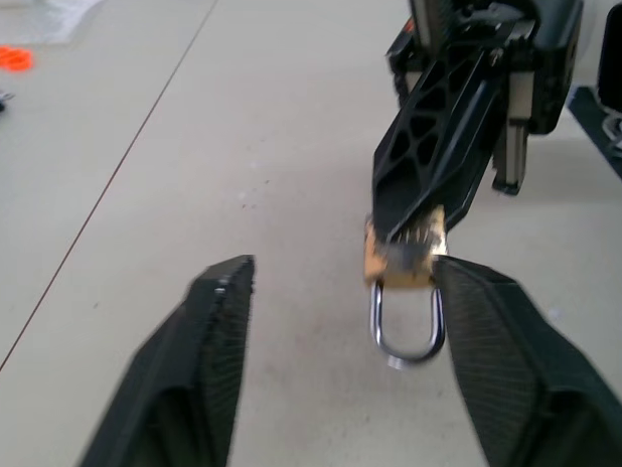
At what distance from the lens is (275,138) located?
0.322 metres

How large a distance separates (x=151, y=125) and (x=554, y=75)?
0.301 m

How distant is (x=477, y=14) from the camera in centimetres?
13.1

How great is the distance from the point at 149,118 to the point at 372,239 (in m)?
0.296

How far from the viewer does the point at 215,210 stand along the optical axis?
267 millimetres

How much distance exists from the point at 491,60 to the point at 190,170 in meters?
0.225

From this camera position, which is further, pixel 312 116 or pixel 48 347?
pixel 312 116

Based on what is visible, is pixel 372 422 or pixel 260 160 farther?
pixel 260 160

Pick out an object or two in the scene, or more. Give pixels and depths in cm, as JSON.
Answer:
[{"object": "padlock", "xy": [403, 259], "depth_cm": 10.7}]

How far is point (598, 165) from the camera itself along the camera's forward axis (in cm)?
30.5

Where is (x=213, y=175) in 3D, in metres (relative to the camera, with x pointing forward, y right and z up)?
(0.292, -0.071, 0.043)

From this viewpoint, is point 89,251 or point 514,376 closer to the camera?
point 514,376

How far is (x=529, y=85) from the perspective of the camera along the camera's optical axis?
12.5 centimetres

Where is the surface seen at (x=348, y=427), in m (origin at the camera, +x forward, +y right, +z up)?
(0.175, 0.017, -0.086)

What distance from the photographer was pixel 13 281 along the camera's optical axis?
226 millimetres

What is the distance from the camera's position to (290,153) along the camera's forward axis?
30.9 cm

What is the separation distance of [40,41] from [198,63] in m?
0.187

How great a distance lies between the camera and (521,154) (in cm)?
14.8
